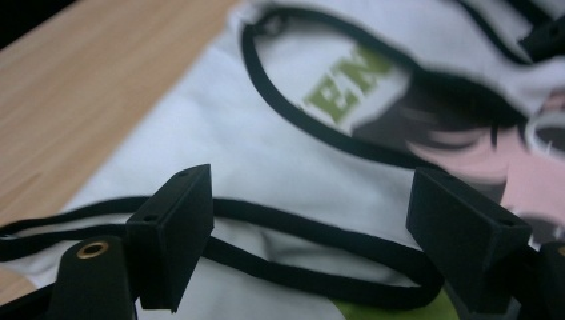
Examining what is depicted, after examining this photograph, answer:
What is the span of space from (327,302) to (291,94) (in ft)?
0.332

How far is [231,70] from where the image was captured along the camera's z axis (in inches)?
6.59

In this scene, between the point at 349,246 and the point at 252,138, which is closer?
the point at 349,246

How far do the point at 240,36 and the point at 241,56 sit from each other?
0.016m

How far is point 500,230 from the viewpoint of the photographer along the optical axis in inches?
2.52

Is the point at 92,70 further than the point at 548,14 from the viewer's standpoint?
Yes

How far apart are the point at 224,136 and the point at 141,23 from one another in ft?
0.557

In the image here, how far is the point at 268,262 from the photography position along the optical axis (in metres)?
0.114

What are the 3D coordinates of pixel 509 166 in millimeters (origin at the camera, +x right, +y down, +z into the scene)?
(91, 2, 115)

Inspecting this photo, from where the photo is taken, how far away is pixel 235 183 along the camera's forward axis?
0.435 ft

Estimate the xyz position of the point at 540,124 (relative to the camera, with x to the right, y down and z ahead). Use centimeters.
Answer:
(10.8, -1.5, 12.0)

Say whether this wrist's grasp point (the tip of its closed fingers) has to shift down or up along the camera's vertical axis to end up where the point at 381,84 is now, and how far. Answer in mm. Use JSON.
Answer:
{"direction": "up", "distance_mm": 46}

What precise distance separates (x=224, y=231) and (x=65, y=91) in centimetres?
18.9

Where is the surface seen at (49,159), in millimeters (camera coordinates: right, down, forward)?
(-150, -1, 185)

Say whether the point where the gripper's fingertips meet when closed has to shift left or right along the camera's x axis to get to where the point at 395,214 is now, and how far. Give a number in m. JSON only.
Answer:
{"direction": "right", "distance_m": 0.035}

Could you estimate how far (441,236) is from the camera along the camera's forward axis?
0.083m

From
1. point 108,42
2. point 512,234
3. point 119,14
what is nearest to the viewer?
point 512,234

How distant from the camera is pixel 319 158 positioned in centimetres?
13.3

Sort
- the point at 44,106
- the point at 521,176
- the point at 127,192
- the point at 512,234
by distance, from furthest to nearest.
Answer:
the point at 44,106 → the point at 127,192 → the point at 521,176 → the point at 512,234

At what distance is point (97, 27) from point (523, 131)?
323mm

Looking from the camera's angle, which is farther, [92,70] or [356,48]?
[92,70]

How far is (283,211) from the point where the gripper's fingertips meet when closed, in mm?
20

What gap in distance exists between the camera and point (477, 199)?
0.076 metres

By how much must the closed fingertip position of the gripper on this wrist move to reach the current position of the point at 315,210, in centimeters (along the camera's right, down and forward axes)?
(0.4, 1.3, 0.8)

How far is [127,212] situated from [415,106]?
0.143m

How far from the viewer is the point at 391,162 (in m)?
0.126

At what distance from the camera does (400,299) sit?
101mm
